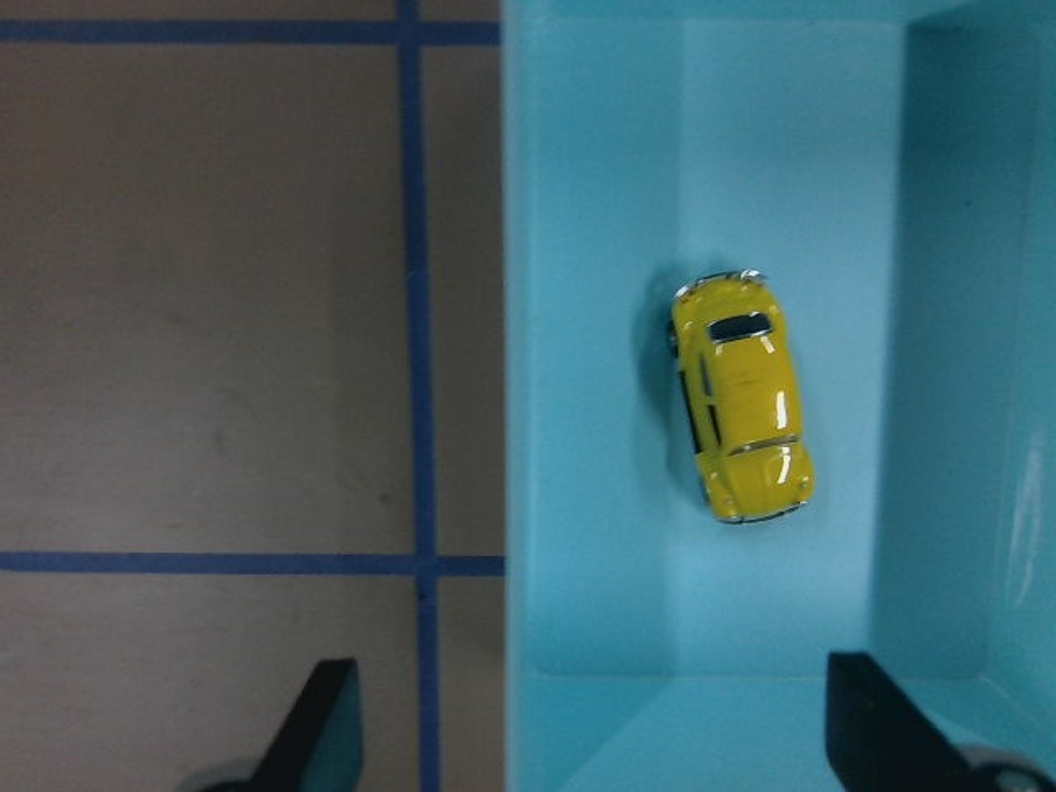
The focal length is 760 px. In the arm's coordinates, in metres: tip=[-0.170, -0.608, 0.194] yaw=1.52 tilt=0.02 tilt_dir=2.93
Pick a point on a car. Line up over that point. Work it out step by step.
Car: at (728, 330)
Spot straight below the gripper: (558, 495)
Gap right in the picture ≈ 0.068 m
Gap up in the picture ≈ 0.074 m
Picture right, in the arm's axes = (cos(yaw), sin(yaw)) = (cos(1.52), sin(1.52)) = (0.051, 0.999)
Picture up, in the arm's axes = (-sin(yaw), cos(yaw)) = (-0.999, 0.051)
Move = gap right · picture right + gap up · picture up = 0.068 · (0.051, 0.999) + 0.074 · (-0.999, 0.051) = (-0.070, 0.072) m
New position = tip + move = (-0.170, -0.608) + (-0.070, 0.072) = (-0.240, -0.536) m
Length of the move = √((-0.070)² + 0.072²) = 0.100 m
Already lined up (within 0.02 m)? 0.100 ≥ 0.02, so no
